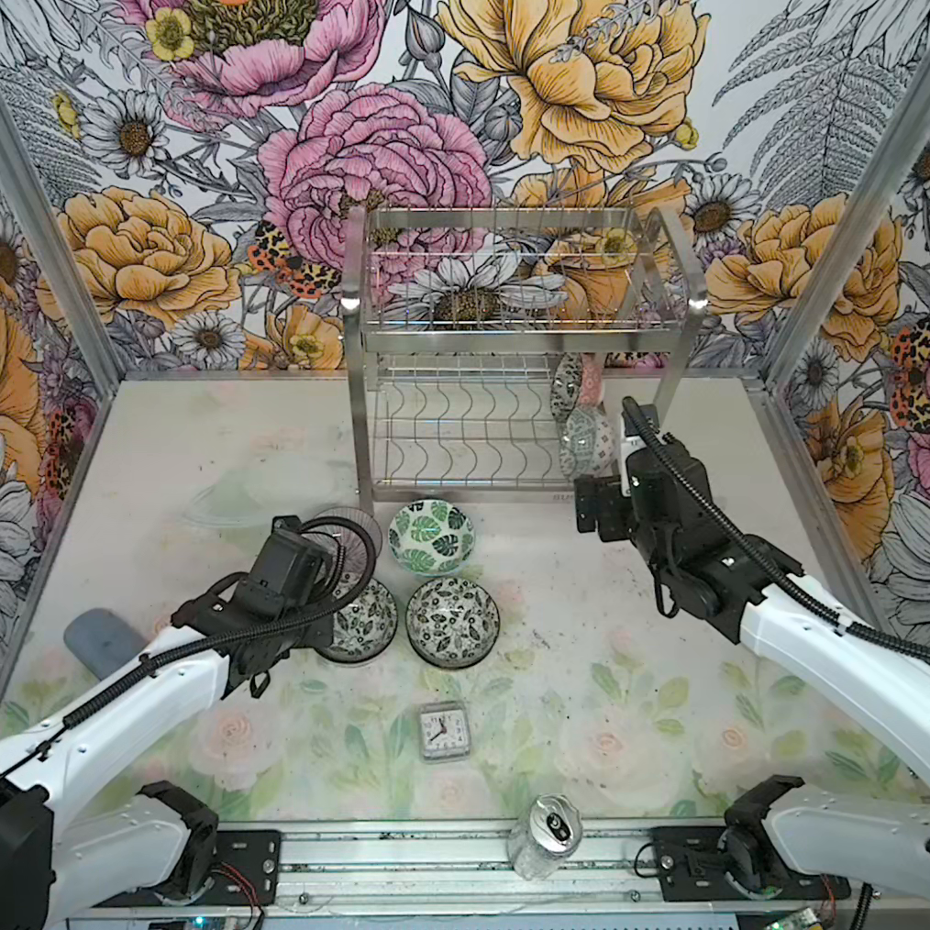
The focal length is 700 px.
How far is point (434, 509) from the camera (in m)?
1.002
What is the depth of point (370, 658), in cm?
84.5
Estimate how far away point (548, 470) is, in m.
1.054
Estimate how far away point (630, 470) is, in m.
0.630
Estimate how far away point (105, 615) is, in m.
0.927
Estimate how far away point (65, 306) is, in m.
1.098
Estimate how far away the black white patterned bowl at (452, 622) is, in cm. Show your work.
Edges: (404, 622), (501, 622)
Actual span ≈ 12.1 cm
Apparent span = 501 - 404 = 97 px
Depth = focal length · actual span / apparent span = 700 · 12.1 / 97 = 87.3 cm
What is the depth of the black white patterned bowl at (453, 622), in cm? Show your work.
Edges: (453, 576), (453, 669)
Actual span ≈ 11.4 cm
Apparent span = 669 - 576 = 93 px
Depth = focal length · actual span / apparent span = 700 · 11.4 / 93 = 85.8 cm
